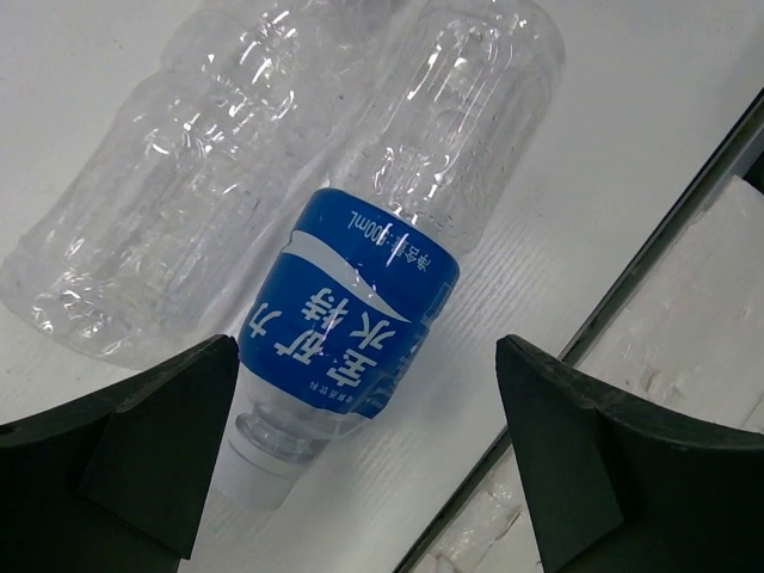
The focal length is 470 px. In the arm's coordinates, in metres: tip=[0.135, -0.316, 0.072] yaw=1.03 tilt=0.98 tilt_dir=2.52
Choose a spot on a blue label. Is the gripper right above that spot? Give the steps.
Blue label: at (352, 322)
Going straight down, the gripper lands at: (366, 343)
Offset right in the image: about -0.005 m
Offset up in the image: about 0.006 m
Image right, in the arm's axes = (cos(yaw), sin(yaw)) = (cos(1.03), sin(1.03)) = (0.515, 0.857)
Image up, in the arm's axes = (-sin(yaw), cos(yaw)) = (-0.857, 0.515)
Move = offset right * image right + offset up * image up = -0.005 * (0.515, 0.857) + 0.006 * (-0.857, 0.515) = (-0.008, -0.001) m
Goal = tip + move = (0.135, -0.316) + (-0.008, -0.001) = (0.127, -0.317) m
Distance to move = sqrt((-0.008)^2 + (-0.001)^2) = 0.008 m
Lined up (within 0.02 m)? 0.008 < 0.02, so yes
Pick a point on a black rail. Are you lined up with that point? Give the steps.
Black rail: at (651, 257)
Going straight down, the gripper lands at: (366, 343)
Offset right in the image: about 0.145 m
Offset up in the image: about 0.040 m
Image right, in the arm's axes = (cos(yaw), sin(yaw)) = (cos(1.03), sin(1.03)) = (0.515, 0.857)
Image up, in the arm's axes = (-sin(yaw), cos(yaw)) = (-0.857, 0.515)
Move = offset right * image right + offset up * image up = 0.145 * (0.515, 0.857) + 0.040 * (-0.857, 0.515) = (0.040, 0.145) m
Goal = tip + move = (0.135, -0.316) + (0.040, 0.145) = (0.175, -0.171) m
Distance to move = sqrt(0.040^2 + 0.145^2) = 0.150 m
Lined up (within 0.02 m)? 0.150 >= 0.02, so no
